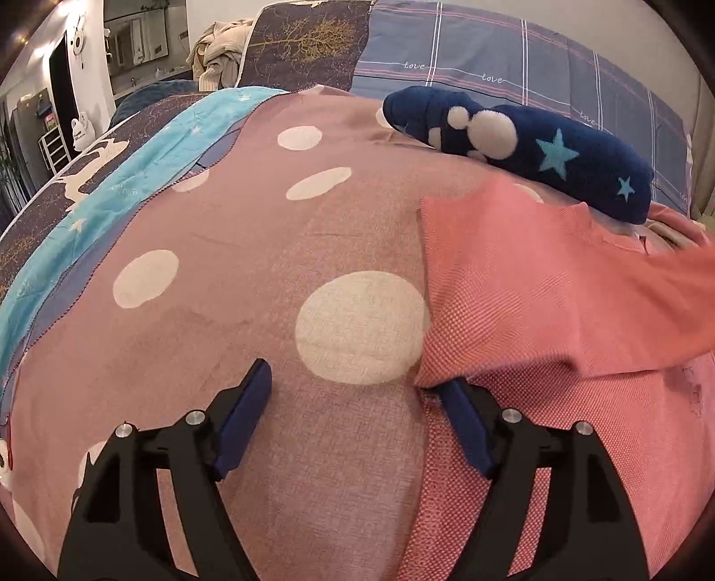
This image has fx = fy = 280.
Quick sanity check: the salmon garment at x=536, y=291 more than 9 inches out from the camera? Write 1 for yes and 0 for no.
0
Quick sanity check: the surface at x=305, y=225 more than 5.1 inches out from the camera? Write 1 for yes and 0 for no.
1
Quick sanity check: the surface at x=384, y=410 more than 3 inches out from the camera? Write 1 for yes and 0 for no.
1
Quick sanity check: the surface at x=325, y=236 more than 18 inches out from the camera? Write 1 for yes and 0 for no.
0
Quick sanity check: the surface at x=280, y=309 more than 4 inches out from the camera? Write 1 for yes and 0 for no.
1
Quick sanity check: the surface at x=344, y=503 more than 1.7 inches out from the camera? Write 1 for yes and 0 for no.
1
